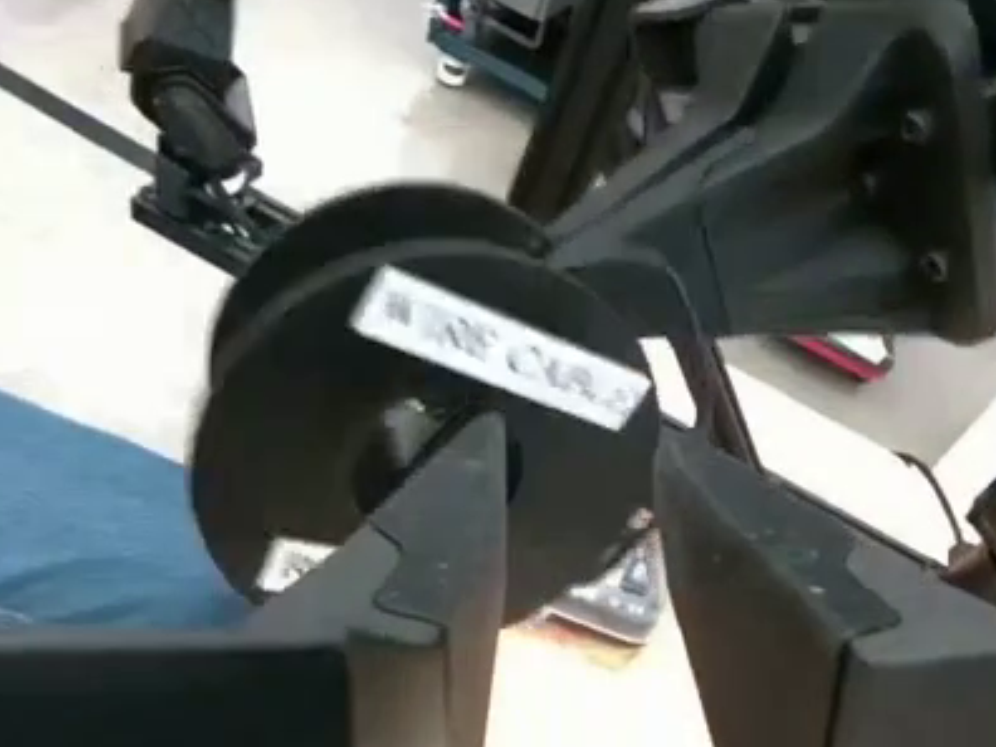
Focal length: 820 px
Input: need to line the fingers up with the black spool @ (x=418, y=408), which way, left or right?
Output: Hmm, left.
